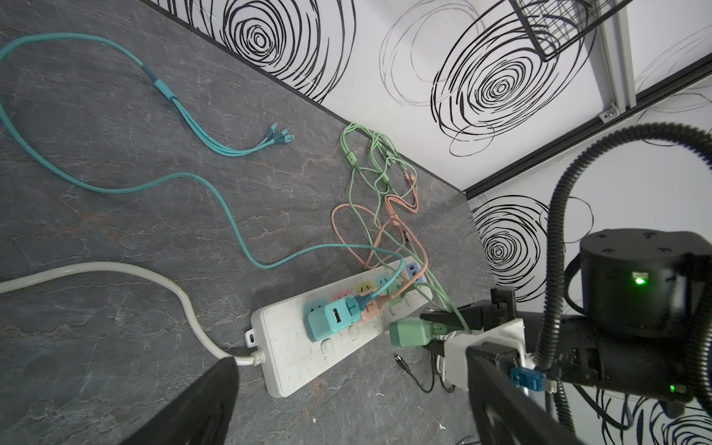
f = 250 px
**Where is the teal charger cube located at (337,314) left-right relative to the gripper fingers, and how far?**
1.5 centimetres to the left

**State whether the long white power strip appears left or right of the gripper.**
left

**how far ahead of the gripper tips is the long white power strip along its axis**
9.9 centimetres

